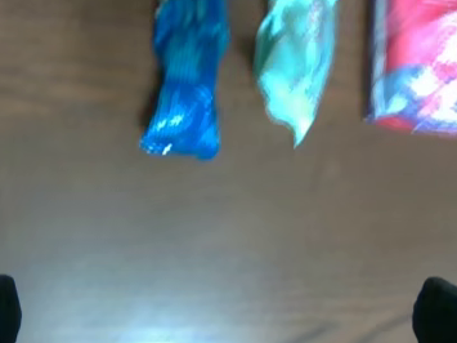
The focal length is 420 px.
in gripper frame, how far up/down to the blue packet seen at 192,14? up: 28 millimeters
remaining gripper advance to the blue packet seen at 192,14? about 242 millimeters
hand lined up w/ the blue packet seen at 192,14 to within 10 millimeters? nope
